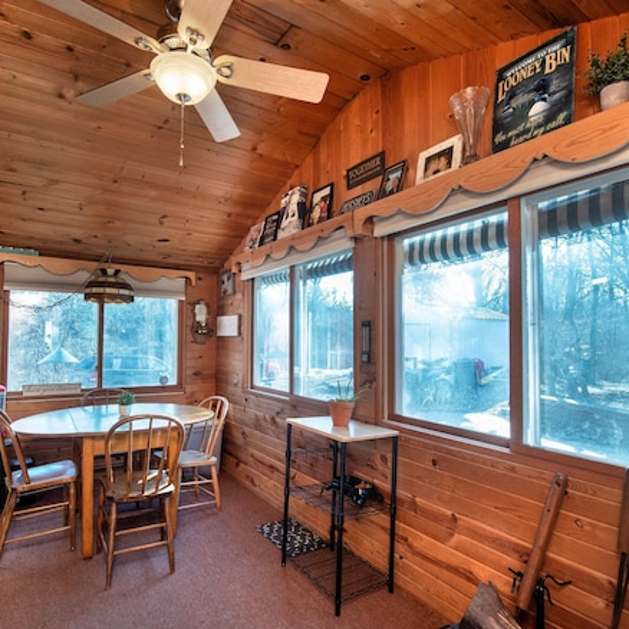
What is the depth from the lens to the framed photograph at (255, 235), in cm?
414.6
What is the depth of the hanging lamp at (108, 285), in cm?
322.5
